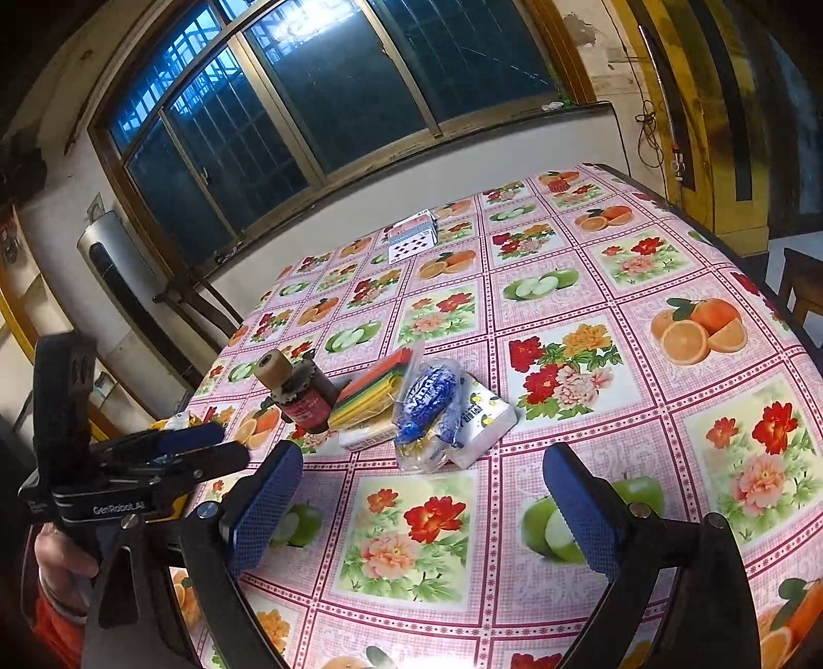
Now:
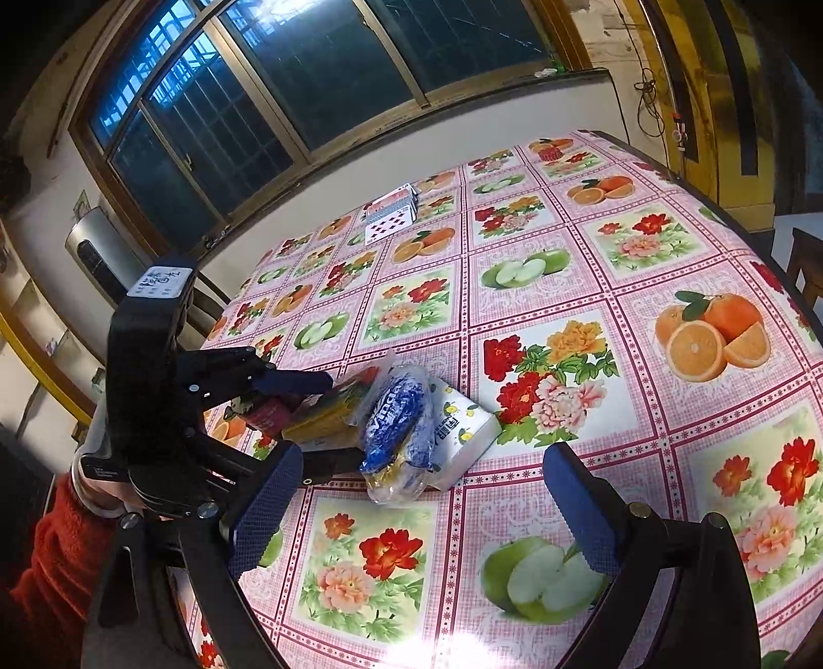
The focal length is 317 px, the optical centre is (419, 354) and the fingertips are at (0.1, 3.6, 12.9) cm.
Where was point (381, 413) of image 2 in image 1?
[419, 394]
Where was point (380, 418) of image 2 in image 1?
[418, 398]
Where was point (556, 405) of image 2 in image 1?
[573, 387]
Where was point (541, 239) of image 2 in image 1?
[554, 260]
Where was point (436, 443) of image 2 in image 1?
[462, 425]
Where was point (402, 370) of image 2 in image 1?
[438, 362]
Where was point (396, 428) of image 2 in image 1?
[430, 408]
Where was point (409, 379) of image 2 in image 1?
[445, 370]
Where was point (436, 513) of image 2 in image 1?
[476, 479]
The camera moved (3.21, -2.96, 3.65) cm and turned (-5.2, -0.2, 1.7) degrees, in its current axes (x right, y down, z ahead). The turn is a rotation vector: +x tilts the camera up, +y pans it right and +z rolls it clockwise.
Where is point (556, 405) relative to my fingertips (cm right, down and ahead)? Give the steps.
In image 1: (573, 387)
Lens distortion: small
Corrected for the turn = (573, 387) rotated by (5.2, 0.2, -1.7) degrees = (574, 354)
Parallax in y = 354 - 405 = -51 px
Pixels from centre = 354 - 354 = 0 px
Depth = (focal length * move down - pixels from centre * move ahead) / parallax = (317 * (-2.96) - 0 * 3.65) / (-51) = (-938.32 - 0) / (-51) = -938.32 / (-51) = 18.4 cm
Right of the camera: about 8.5 cm
Down from the camera: about 3.2 cm
Offset = (right, down, depth) - fingertips = (8.5, 3.2, 18.4) - (0.1, 3.6, 12.9) = (8.4, -0.4, 5.5) cm
Would the fingertips close on that exact spot? no
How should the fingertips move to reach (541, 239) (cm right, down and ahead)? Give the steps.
In image 1: (554, 260)
Lens distortion: significant, but it mostly cancels in the depth
Corrected for the turn = (554, 260) rotated by (5.2, 0.2, -1.7) degrees = (556, 223)
Parallax in y = 223 - 239 = -16 px
Pixels from centre = 223 - 354 = -131 px
Depth = (focal length * move down - pixels from centre * move ahead) / parallax = (317 * (-2.96) - (-131) * 3.65) / (-16) = (-938.32 - (-478.15)) / (-16) = -460.17 / (-16) = 28.8 cm
Right of the camera: about 12.3 cm
Down from the camera: about -11.6 cm
Offset = (right, down, depth) - fingertips = (12.3, -11.6, 28.8) - (0.1, 3.6, 12.9) = (12.2, -15.2, 15.9) cm
Would the fingertips close on that exact spot? no
